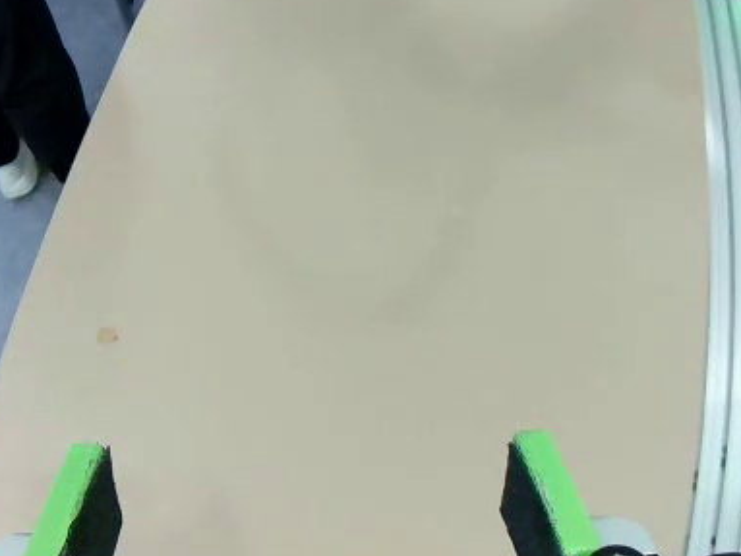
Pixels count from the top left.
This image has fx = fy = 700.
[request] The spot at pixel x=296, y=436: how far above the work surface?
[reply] It's 0.0 cm up.
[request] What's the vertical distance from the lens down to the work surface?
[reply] It's 53.5 cm up.
